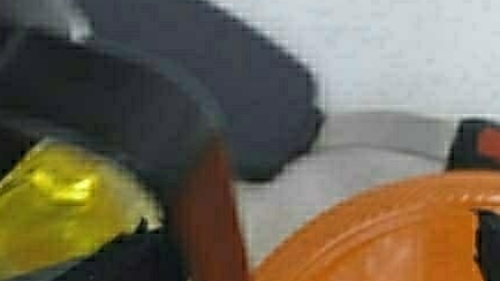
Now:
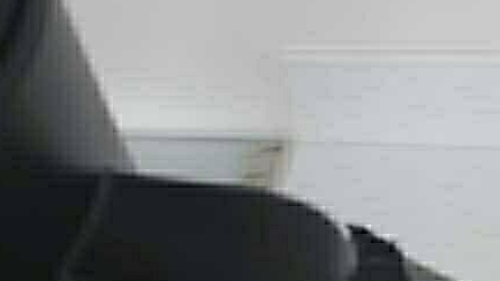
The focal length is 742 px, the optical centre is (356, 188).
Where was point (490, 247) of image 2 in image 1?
out of view
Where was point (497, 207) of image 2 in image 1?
out of view
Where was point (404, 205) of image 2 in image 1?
out of view
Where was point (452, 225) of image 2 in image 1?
out of view
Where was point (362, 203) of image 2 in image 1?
out of view
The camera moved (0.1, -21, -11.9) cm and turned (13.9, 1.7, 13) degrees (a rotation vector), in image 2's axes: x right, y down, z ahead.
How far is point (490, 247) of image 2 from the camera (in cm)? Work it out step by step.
In image 1: out of view, so can't triangulate
Depth by eye ≈ 56.6 cm
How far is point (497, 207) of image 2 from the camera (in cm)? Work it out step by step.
In image 1: out of view, so can't triangulate
Depth by eye ≈ 57.9 cm
